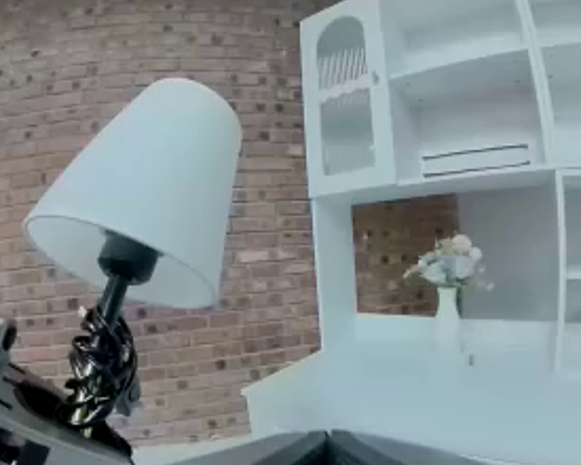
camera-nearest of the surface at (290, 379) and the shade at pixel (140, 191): shade at pixel (140, 191)
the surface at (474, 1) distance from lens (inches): 31.9
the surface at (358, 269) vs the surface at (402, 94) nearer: surface at (402, 94)
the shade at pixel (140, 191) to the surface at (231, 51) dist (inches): 50.4
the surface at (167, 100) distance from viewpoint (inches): 9.5
